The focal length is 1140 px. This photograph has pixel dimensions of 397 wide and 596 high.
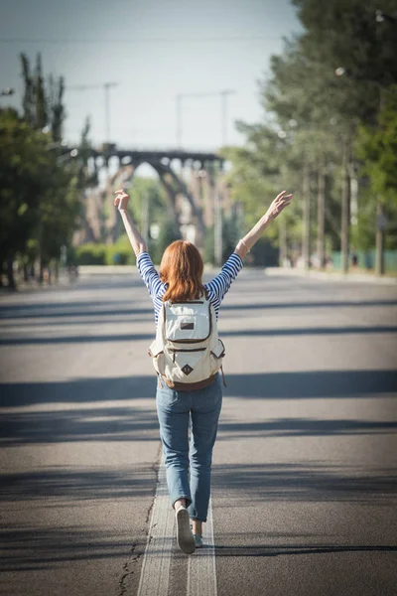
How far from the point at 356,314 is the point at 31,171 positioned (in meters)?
28.7

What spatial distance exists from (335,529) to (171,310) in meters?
1.63

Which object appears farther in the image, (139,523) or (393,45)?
(393,45)

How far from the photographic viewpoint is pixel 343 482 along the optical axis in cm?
793

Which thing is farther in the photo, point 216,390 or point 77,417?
point 77,417

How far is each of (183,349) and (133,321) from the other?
875 inches

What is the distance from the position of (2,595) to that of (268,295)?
3860 centimetres

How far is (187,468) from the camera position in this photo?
6.10 metres

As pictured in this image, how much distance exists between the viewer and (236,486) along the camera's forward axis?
7777 mm

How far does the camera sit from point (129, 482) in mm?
7934

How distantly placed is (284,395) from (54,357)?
6631 mm

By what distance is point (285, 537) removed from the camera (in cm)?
625

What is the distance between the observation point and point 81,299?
44312 mm

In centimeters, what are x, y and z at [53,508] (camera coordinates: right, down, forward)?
(-90, 130, 705)

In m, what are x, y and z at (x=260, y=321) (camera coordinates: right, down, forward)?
(1.47, 0.55, 27.08)

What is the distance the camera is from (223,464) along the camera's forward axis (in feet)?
28.4

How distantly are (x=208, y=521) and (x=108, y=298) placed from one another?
3768 centimetres

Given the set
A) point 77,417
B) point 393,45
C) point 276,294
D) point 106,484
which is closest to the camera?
point 106,484

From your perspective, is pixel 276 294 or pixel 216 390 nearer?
pixel 216 390

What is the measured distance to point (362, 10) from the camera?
67.8 meters

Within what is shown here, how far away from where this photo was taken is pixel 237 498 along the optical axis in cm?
735

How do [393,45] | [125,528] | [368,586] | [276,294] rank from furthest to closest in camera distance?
1. [393,45]
2. [276,294]
3. [125,528]
4. [368,586]

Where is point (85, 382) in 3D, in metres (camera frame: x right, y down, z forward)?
(-1.44, 1.08, 14.55)
